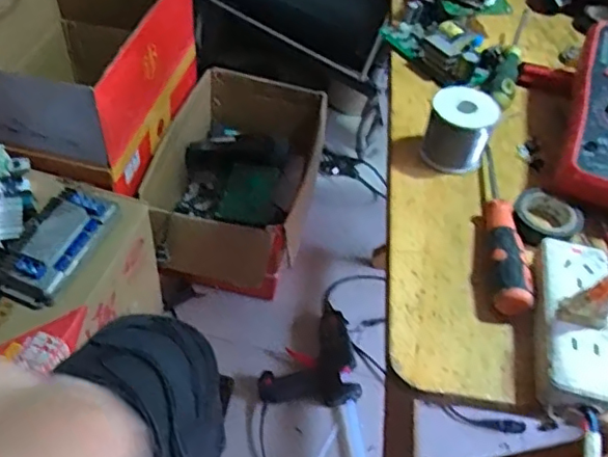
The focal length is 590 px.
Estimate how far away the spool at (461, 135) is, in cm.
50.6
